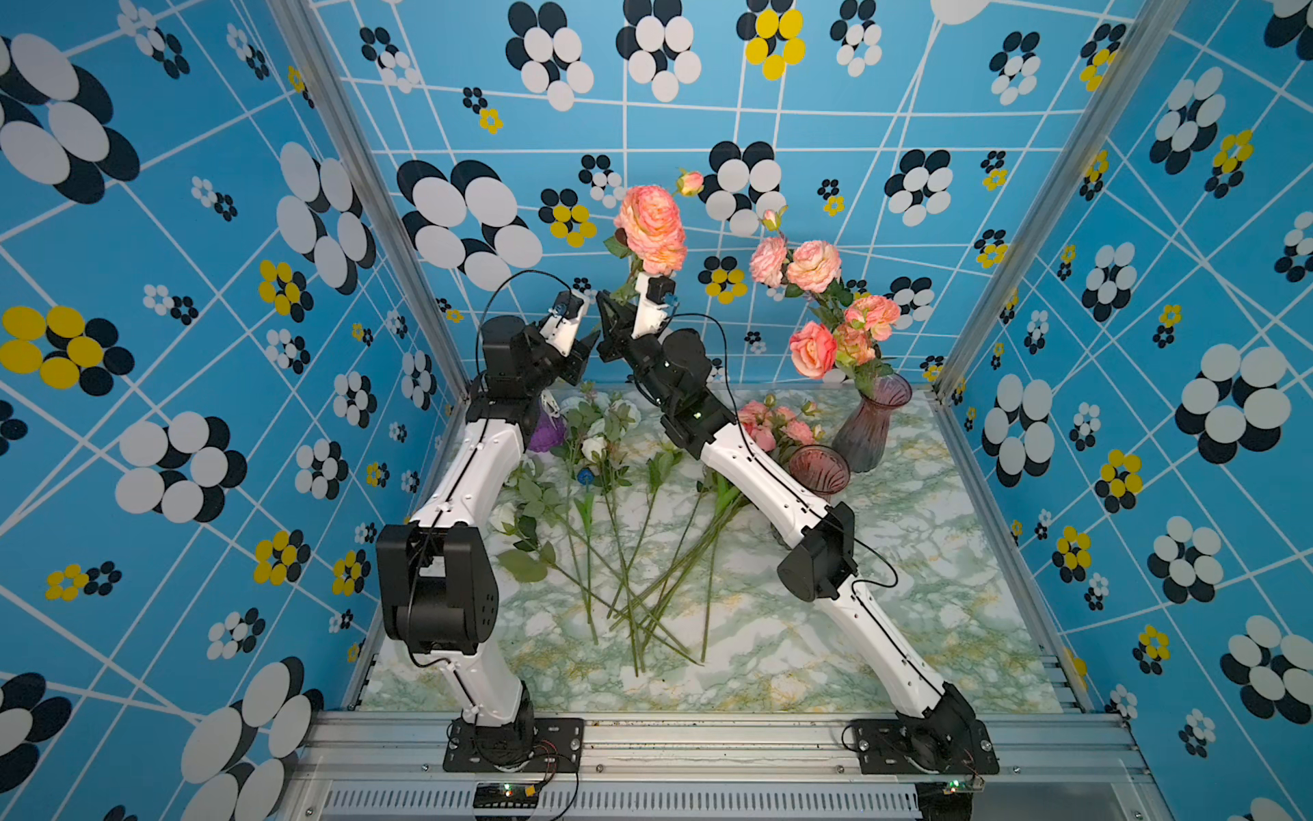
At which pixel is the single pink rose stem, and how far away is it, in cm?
(814, 349), 68.3 cm
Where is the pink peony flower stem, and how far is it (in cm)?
(807, 268), 74.9 cm
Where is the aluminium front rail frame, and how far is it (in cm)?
(381, 767), 74.8 cm
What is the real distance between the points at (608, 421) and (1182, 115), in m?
1.008
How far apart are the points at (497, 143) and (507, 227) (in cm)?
15.0
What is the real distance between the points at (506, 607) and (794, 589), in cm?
51.3
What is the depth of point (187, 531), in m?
0.578
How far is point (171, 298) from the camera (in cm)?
54.9
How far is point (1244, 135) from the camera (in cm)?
60.7
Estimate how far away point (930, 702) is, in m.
0.653
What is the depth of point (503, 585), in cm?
91.7
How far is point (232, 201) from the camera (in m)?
0.622
